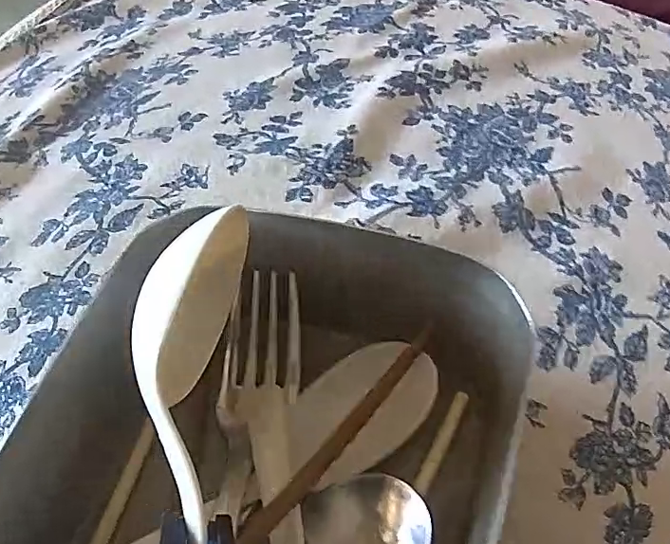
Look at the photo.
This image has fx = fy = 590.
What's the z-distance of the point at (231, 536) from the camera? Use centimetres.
10.4 centimetres.
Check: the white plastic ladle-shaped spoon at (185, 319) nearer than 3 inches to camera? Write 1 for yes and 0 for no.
0
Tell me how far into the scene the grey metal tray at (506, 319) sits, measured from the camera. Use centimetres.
16.3 centimetres.
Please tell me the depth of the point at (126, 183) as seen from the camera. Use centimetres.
28.4 centimetres.
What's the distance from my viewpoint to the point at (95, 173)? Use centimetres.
29.2 centimetres.
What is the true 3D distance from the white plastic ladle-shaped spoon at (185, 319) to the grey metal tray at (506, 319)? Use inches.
3.5 inches.
